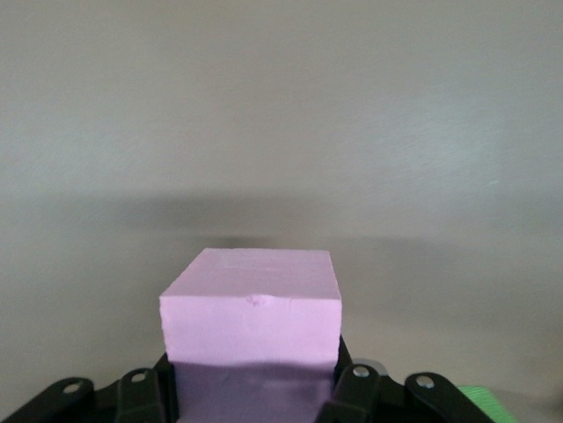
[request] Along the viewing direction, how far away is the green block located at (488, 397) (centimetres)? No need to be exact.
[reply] 27 cm
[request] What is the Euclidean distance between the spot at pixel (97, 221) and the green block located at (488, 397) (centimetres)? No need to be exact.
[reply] 35 cm
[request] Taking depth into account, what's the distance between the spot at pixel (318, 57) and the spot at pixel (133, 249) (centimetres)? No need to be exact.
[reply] 22 cm
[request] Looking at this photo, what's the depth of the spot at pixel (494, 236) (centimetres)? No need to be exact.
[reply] 27 cm
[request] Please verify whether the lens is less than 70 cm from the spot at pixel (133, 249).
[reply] Yes
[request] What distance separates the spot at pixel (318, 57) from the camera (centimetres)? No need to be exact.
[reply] 27 cm
